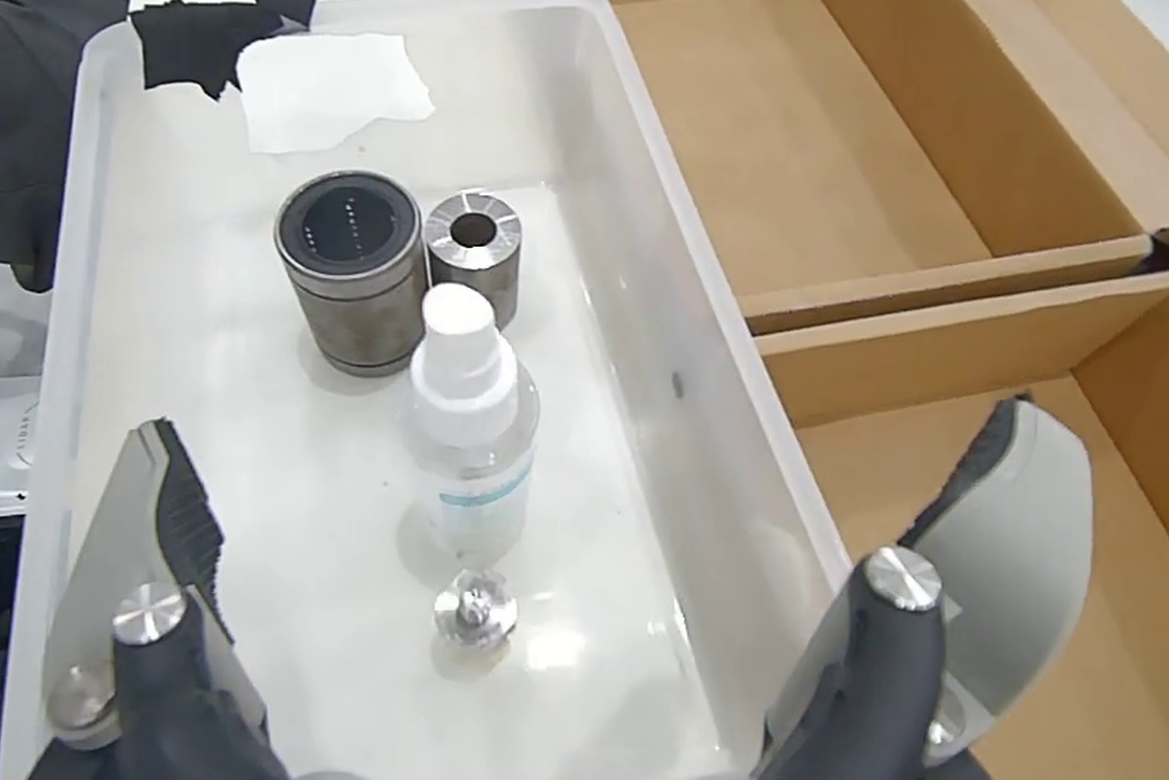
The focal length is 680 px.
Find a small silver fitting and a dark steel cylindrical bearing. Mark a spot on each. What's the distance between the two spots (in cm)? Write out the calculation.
Small silver fitting: pixel (474, 612), depth ≈ 24.1 cm
Dark steel cylindrical bearing: pixel (345, 271), depth ≈ 23.4 cm
Difference in the image plane ≈ 12.7 cm
Depth difference = 24.1 - 23.4 = 0.7 cm
Straight-line distance = sqrt(difference in the image plane^2 + depth difference^2) = sqrt(12.7^2 + 0.7^2) = 12.7 cm
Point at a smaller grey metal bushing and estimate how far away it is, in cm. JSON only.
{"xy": [474, 254], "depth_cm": 26.4}
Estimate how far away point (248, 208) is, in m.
0.321
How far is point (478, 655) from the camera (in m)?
0.245
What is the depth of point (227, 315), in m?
0.301
